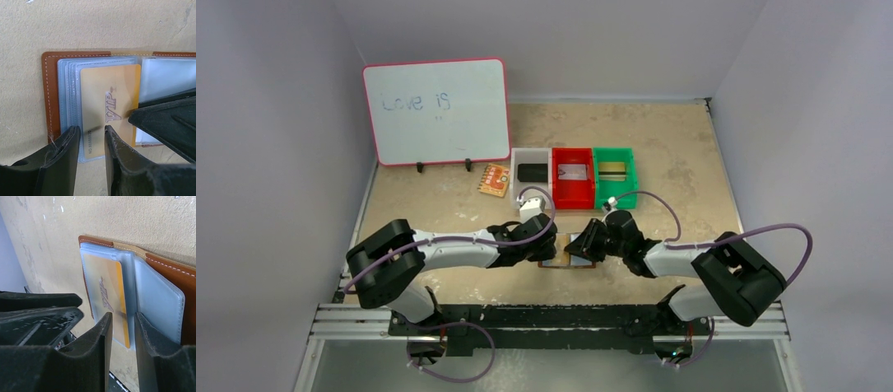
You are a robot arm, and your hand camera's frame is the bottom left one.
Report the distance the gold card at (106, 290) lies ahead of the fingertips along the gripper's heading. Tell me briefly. 2.3cm.
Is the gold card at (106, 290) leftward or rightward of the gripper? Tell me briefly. Easy: left.
